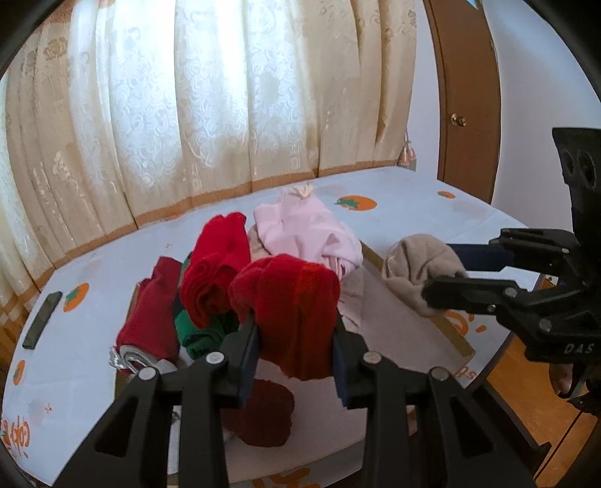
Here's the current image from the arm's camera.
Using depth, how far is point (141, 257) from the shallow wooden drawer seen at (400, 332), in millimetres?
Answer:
442 mm
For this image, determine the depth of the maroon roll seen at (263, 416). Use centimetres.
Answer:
12.2 cm
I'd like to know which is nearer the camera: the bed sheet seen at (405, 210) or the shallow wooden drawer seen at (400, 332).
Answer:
the shallow wooden drawer
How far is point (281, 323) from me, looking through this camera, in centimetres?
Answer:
10.1 cm
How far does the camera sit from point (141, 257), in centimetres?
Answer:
37.5 cm
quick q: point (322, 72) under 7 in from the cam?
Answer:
no
